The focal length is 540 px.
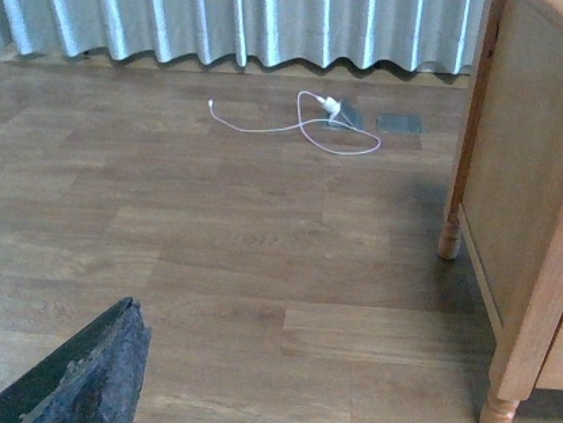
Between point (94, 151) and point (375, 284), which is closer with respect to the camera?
point (375, 284)

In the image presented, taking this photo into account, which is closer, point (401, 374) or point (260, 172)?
point (401, 374)

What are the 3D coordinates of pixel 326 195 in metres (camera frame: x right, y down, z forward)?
(0.097, -0.033, 1.151)

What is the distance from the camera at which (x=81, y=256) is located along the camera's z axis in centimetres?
98.0

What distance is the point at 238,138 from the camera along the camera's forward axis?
1.368 m

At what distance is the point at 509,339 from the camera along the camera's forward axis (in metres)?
0.580

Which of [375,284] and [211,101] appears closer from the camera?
[375,284]

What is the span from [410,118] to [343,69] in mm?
400

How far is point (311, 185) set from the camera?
1.187 metres

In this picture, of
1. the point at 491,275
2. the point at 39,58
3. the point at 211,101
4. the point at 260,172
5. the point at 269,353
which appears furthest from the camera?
the point at 39,58

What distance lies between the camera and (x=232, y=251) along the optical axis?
998 millimetres

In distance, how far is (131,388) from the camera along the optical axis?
0.318 ft

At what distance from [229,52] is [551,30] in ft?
4.464

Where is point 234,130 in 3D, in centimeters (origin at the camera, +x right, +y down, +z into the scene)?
(-11.9, -20.8, 140.4)

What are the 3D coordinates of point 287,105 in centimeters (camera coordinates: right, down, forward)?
(1.9, -30.3, 154.3)

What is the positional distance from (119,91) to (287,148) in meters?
0.590

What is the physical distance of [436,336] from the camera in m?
0.820

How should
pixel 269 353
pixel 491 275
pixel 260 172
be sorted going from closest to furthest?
pixel 491 275 → pixel 269 353 → pixel 260 172

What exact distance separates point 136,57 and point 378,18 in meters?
0.814

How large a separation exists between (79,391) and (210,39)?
173.3 centimetres

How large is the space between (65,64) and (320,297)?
1.320 metres

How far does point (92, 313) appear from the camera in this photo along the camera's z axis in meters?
0.868

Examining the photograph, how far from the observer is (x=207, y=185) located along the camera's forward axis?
1180 millimetres
